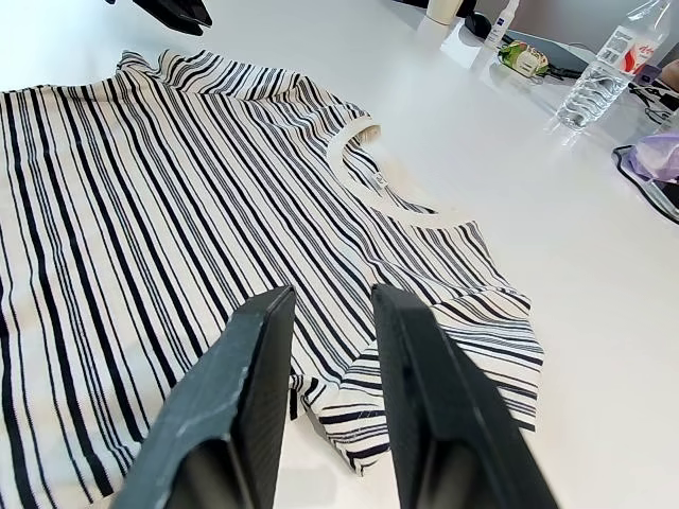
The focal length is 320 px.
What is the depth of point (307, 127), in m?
0.32
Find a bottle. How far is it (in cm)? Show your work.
Position in the image: (638, 37)
Edges: (602, 49), (634, 75)
Size in pixels = √((634 - 602)² + (75 - 49)²) = 41 px
Physical size ≈ 6.3 cm
Distance from the camera = focal length · physical size / size in pixels = 320 · 6.3 / 41 = 49.2 cm
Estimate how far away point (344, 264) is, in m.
0.22
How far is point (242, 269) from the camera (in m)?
0.20
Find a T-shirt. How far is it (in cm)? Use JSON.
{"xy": [173, 191], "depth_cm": 22.3}
